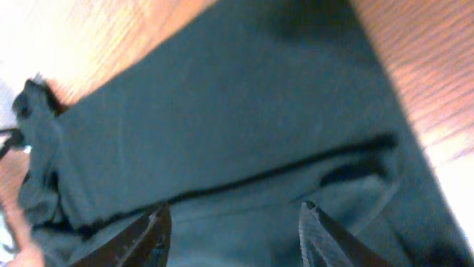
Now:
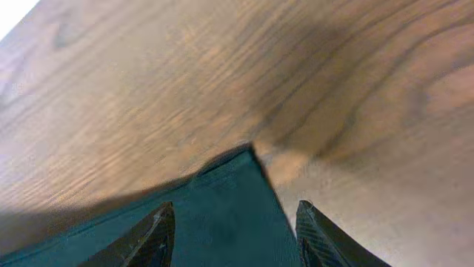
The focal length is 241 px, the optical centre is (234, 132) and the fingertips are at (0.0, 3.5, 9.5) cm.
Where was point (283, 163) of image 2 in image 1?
out of view
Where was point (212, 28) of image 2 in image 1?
out of view
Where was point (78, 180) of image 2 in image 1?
[117, 31]
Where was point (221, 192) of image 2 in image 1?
out of view
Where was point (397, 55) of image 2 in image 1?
out of view
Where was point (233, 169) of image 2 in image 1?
out of view
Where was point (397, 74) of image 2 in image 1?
out of view
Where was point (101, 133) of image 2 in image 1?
out of view
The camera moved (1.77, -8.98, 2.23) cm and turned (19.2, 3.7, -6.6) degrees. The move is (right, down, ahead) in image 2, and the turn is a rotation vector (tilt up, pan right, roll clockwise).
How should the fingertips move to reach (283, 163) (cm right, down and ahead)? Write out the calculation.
Same point in image 1: out of view, so can't triangulate
Estimated depth: about 17.2 cm
Right of the camera = (x - centre x) * depth / focal length = (283 - 234) * 17.2 / 241 = 3.5 cm
Down from the camera = (y - centre y) * depth / focal length = (163 - 132) * 17.2 / 241 = 2.2 cm
Offset = (right, down, depth) - fingertips = (3.5, 2.2, 17.2) - (0.0, 3.5, 9.5) = (3.5, -1.3, 7.7) cm
Between the fingers? no
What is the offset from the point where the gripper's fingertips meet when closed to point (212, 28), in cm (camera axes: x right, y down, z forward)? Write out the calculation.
Same point in image 1: out of view, so can't triangulate
Estimated depth: about 20.9 cm
Right of the camera = (x - centre x) * depth / focal length = (212 - 234) * 20.9 / 241 = -1.9 cm
Down from the camera = (y - centre y) * depth / focal length = (28 - 132) * 20.9 / 241 = -9.0 cm
Offset = (right, down, depth) - fingertips = (-1.9, -9.0, 20.9) - (0.0, 3.5, 9.5) = (-1.9, -12.5, 11.4) cm
Between the fingers? no
